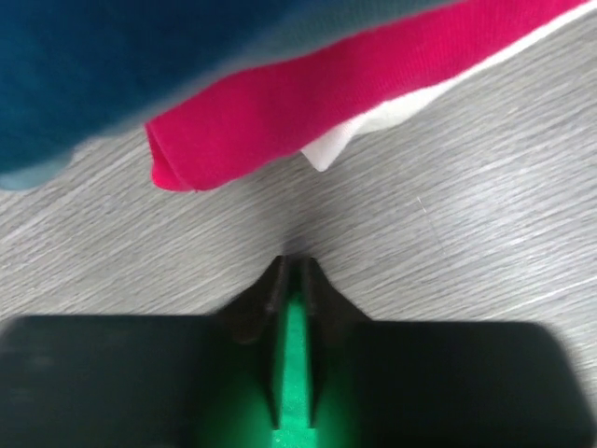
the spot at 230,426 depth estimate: 4.9 cm.
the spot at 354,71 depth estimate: 7.8 cm.
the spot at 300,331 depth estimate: 15.6 cm.
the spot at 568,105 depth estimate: 12.5 cm.
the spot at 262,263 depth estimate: 15.6 cm.
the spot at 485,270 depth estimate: 14.4 cm.
